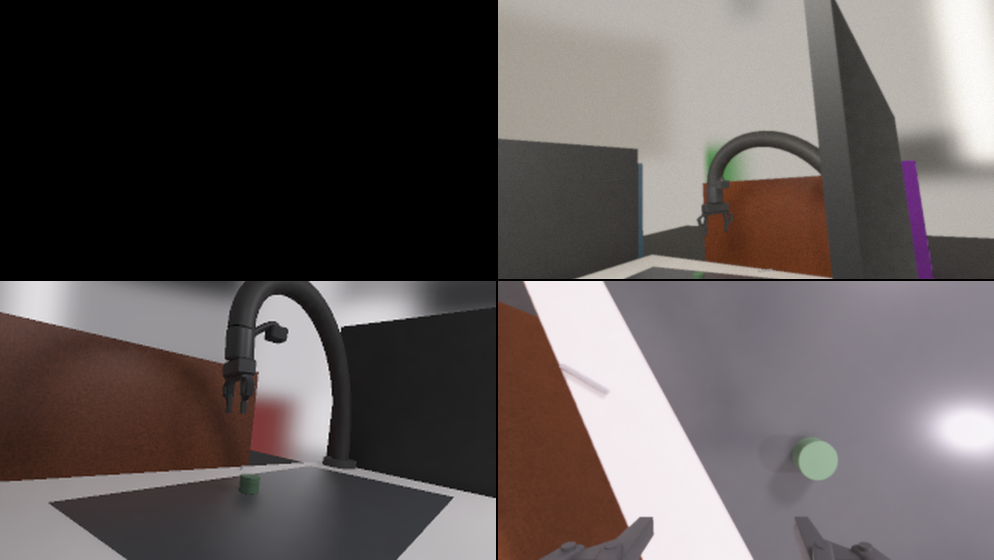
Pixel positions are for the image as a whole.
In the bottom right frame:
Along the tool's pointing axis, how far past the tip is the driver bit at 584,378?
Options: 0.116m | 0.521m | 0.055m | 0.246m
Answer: 0.116m
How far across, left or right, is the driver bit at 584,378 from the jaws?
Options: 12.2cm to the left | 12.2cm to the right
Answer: 12.2cm to the left
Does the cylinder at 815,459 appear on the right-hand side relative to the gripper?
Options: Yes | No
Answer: Yes
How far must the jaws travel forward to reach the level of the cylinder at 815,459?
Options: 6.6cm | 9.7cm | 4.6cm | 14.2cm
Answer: 9.7cm
